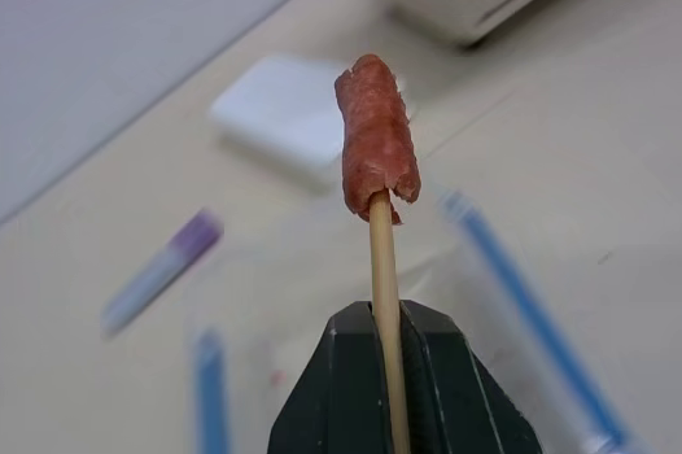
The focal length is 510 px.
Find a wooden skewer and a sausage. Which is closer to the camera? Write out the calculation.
Wooden skewer: pixel (384, 278), depth ~ 9.3 cm
Sausage: pixel (379, 152), depth ~ 11.6 cm
Comparison: 9.3 < 11.6
Closer: wooden skewer
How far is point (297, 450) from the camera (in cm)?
6.3
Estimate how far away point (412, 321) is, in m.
0.080
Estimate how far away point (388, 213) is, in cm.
11.1
